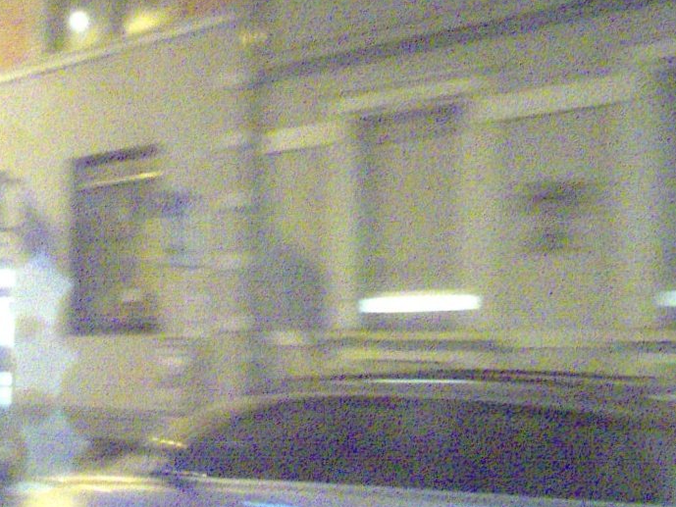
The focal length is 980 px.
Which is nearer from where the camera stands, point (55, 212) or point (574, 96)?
point (574, 96)

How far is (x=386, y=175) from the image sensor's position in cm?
988

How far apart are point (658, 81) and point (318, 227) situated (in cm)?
311

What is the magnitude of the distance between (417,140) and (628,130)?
1.85m

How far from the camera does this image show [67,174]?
11470 millimetres

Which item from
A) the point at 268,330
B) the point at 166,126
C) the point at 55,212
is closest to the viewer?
the point at 268,330

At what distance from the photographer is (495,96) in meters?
9.24

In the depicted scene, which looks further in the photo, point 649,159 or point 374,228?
point 374,228

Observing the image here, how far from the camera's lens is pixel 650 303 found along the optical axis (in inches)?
335

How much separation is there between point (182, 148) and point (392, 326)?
2.95 m

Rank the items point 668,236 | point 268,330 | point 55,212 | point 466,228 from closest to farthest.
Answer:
1. point 668,236
2. point 466,228
3. point 268,330
4. point 55,212

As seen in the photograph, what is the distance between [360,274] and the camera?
9.78m

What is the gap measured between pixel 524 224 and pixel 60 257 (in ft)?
17.5

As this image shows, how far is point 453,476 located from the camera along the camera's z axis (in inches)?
216

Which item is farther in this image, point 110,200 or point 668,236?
point 110,200

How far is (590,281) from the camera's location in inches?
345

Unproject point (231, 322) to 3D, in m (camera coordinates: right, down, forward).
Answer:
(-1.10, 0.68, 10.12)

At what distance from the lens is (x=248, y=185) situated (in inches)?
404

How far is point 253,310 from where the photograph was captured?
10.1 meters

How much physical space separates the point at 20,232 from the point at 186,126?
2762 mm

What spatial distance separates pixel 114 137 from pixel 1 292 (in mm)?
3293

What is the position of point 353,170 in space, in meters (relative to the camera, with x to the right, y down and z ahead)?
(0.11, -0.77, 9.85)

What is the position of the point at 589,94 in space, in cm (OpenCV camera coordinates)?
(196, -124, 888)
